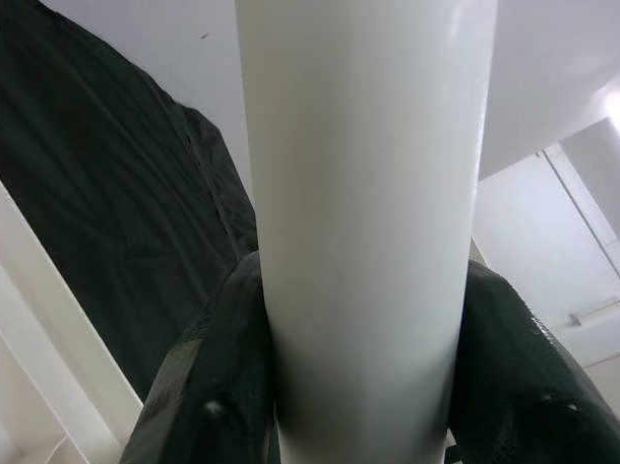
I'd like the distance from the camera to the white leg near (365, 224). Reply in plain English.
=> Measured from the camera, the white leg near (365, 224) is 5.6 cm away.
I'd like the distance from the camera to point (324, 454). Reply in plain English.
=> Measured from the camera, point (324, 454) is 7.0 cm away.
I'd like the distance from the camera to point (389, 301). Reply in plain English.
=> Measured from the camera, point (389, 301) is 5.8 cm away.
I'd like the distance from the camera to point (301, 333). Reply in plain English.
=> Measured from the camera, point (301, 333) is 6.4 cm away.
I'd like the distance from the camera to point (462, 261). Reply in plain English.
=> Measured from the camera, point (462, 261) is 6.3 cm away.
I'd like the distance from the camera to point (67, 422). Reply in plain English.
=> Measured from the camera, point (67, 422) is 23.6 cm away.
